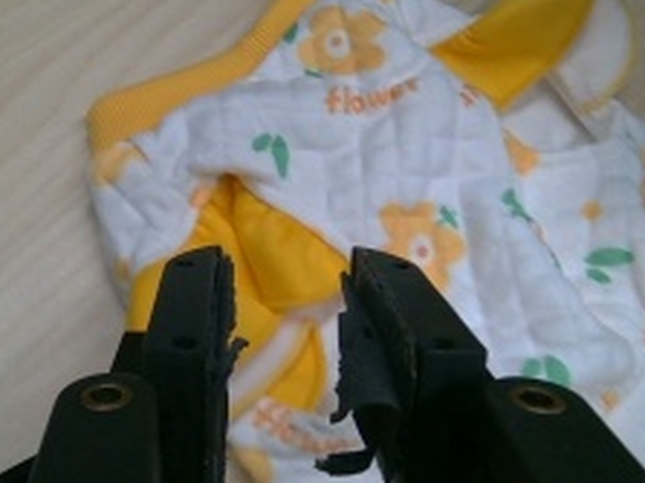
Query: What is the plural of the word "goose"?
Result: Geese
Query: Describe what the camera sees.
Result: A white quilted piece of clothing with yellow trim lies on a pale, wood-like surface. It is printed with orange flowers, green leaves and the word "flower". Two dark gripper jaws with ragged inner edges reach in from the bottom of the view.
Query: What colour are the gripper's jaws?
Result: Black
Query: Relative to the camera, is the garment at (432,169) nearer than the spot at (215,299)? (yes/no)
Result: No.
